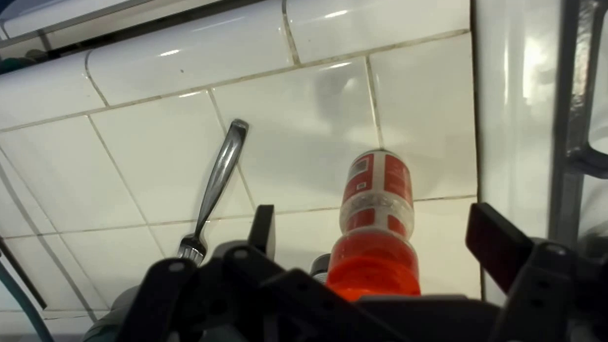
**Check: pixel (170, 294) nearer than 2 in to camera? Write 1 for yes and 0 for no.**
0

**Check: pixel (372, 199) nearer than 10 in to camera? Write 1 for yes and 0 for no.**
1

**Check: pixel (486, 42) nearer than 20 in to camera? Write 1 for yes and 0 for no.**
1

**Check: pixel (18, 207) nearer than 30 in to camera? Write 1 for yes and 0 for no.**
1

